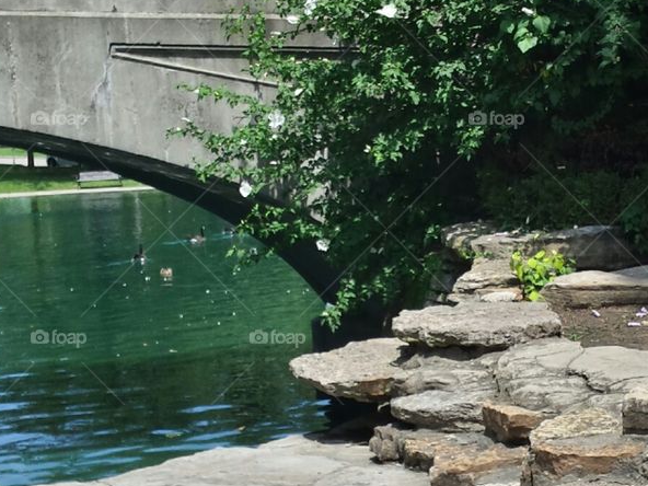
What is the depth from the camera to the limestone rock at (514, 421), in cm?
500.4
